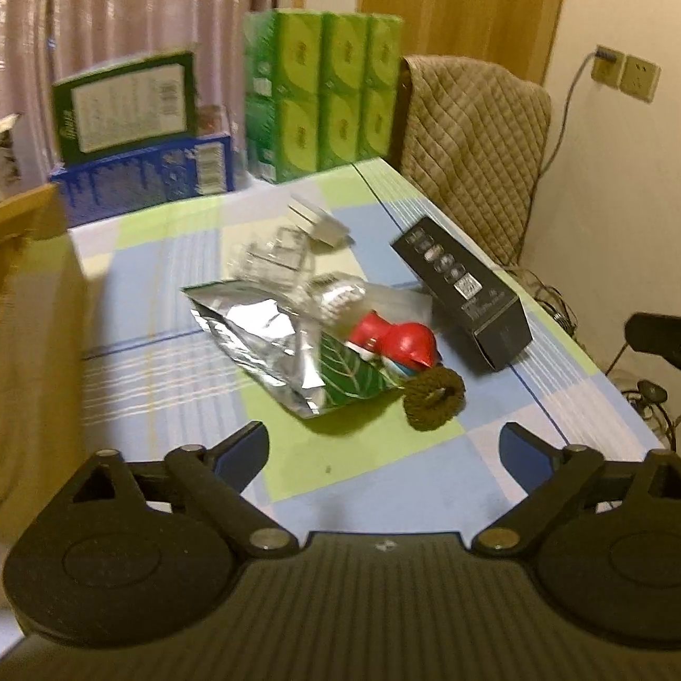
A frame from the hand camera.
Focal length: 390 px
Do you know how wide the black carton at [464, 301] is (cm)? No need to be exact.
About 4 centimetres
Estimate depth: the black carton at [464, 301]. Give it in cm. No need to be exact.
About 29 centimetres
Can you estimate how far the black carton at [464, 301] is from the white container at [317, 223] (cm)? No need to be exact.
About 19 centimetres
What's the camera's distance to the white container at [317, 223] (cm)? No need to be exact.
About 39 centimetres
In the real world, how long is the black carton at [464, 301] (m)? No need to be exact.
About 0.15 metres
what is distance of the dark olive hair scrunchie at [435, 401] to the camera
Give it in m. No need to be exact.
About 0.29 metres
